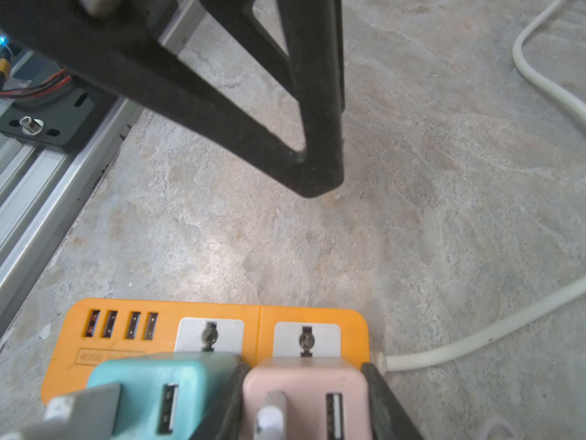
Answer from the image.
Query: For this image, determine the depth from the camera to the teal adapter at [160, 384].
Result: 3.1 inches
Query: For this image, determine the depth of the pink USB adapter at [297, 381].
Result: 2.9 inches
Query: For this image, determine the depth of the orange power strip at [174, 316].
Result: 4.9 inches
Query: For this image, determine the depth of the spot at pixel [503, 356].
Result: 5.6 inches
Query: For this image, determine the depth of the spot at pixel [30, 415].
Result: 5.6 inches
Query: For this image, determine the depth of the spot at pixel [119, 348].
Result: 4.8 inches
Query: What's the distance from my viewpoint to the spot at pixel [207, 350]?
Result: 4.5 inches
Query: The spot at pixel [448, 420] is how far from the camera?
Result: 5.1 inches
